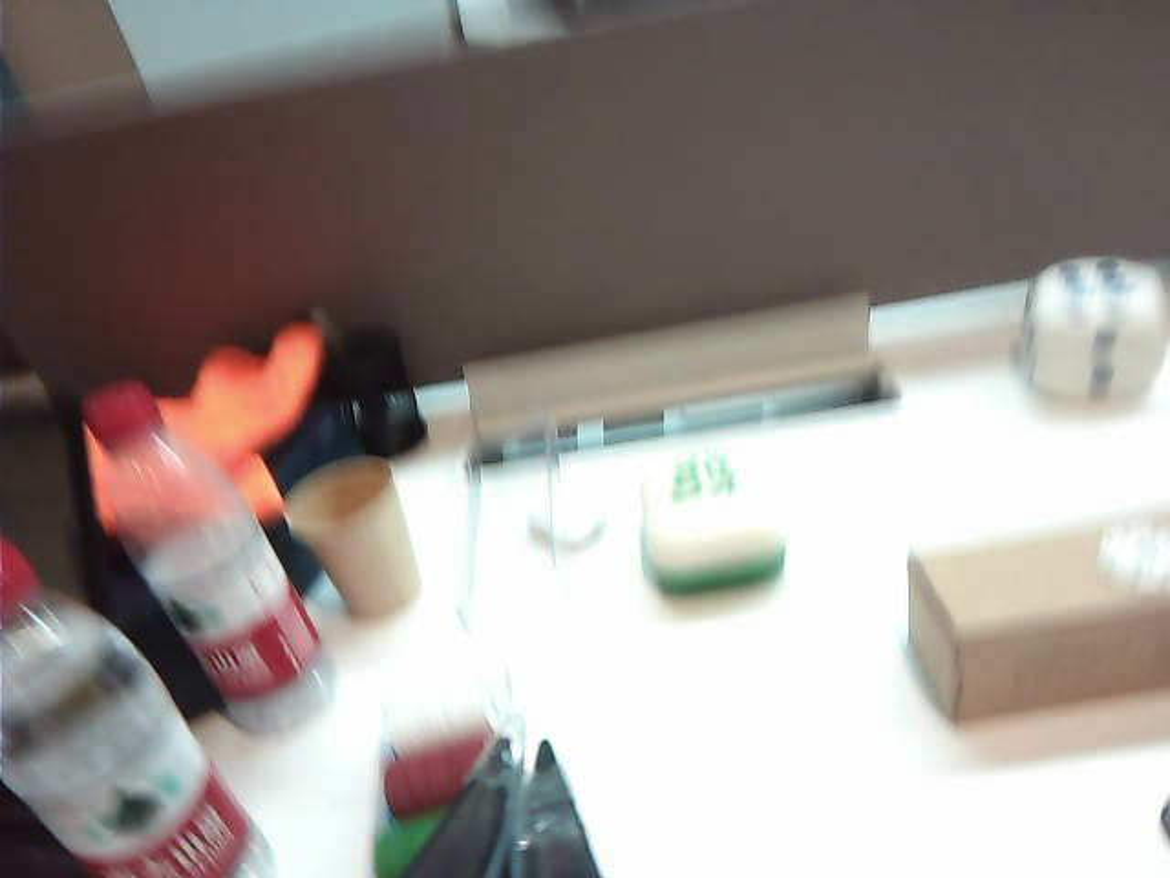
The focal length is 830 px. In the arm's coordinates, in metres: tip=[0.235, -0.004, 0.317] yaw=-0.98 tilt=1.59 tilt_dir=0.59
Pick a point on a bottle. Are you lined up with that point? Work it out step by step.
Bottle: at (192, 538)
Going straight down, the gripper lands: below the image
Offset right in the image ≈ -0.233 m
Offset up in the image ≈ 0.285 m
Image right, in the arm's axes = (cos(yaw), sin(yaw)) = (cos(-0.98), sin(-0.98)) = (0.557, -0.830)
Image up, in the arm's axes = (-sin(yaw), cos(yaw)) = (0.830, 0.557)
Move = offset right × image right + offset up × image up = -0.233 × (0.557, -0.830) + 0.285 × (0.830, 0.557) = (0.107, 0.352) m
Goal = tip + move = (0.235, -0.004) + (0.107, 0.352) = (0.342, 0.348) m
Length of the move = √(0.107² + 0.352²) = 0.368 m
Lined up (within 0.02 m)? 0.368 ≥ 0.02, so no
